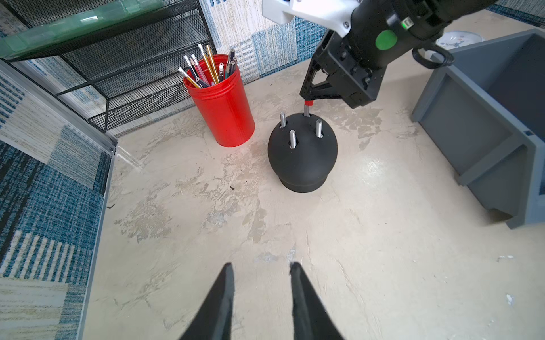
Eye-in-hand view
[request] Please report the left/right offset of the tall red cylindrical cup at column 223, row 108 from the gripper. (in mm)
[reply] left by 76 mm
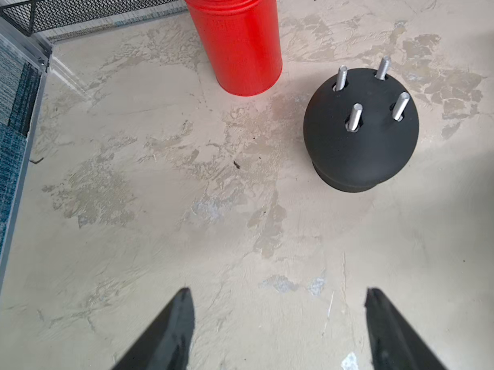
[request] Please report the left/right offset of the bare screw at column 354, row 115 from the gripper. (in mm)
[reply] right by 60 mm
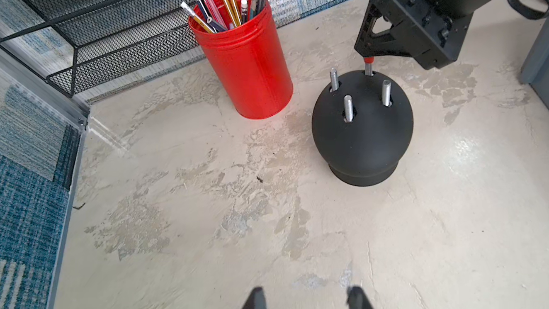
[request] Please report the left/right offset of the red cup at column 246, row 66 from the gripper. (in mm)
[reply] left by 82 mm
